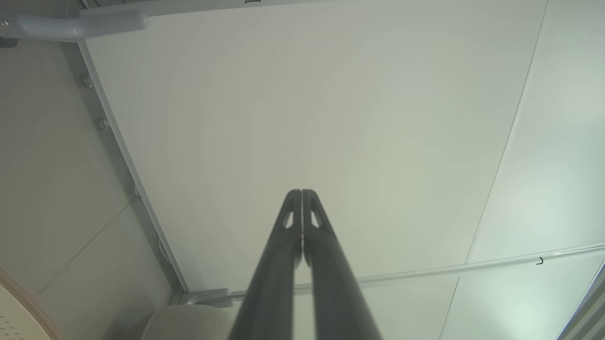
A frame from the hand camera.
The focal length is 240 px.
* **range to the spot at 389,217:** 860 millimetres
* **the spot at 167,207 range from camera:** 788 millimetres
* **d(the spot at 522,216, the spot at 41,212):** 1504 millimetres
* **spatial distance the spot at 481,311 to the spot at 309,62:** 1417 millimetres
